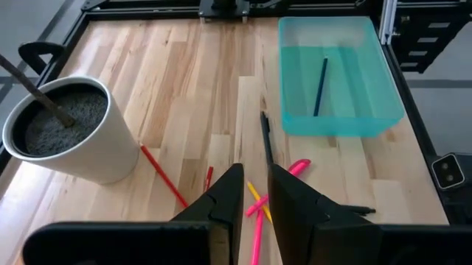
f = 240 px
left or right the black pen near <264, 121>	right
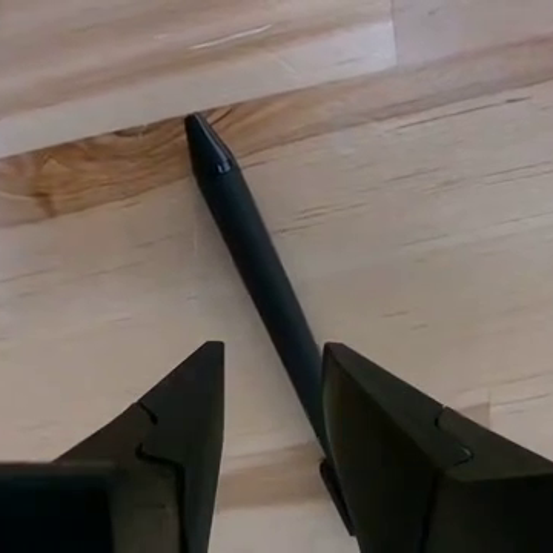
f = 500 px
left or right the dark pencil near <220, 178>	left
